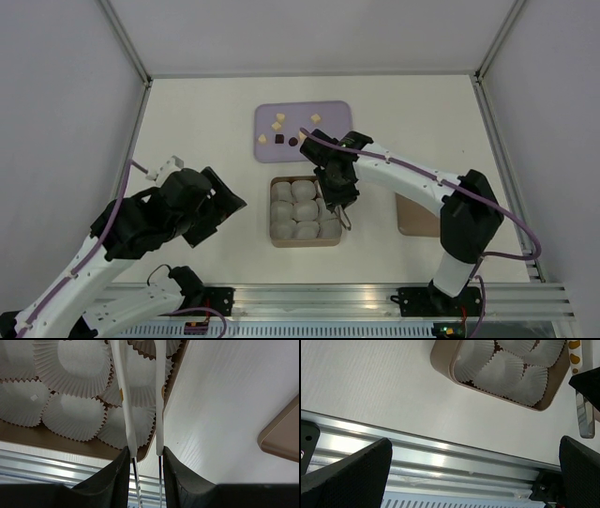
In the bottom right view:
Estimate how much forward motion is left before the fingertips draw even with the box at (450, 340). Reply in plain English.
Only counting the approach direction, the box at (450, 340) is forward of the fingertip plane by 18.7 cm.

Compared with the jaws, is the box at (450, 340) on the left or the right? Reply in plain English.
For alignment with the box at (450, 340), the direction of travel is left.

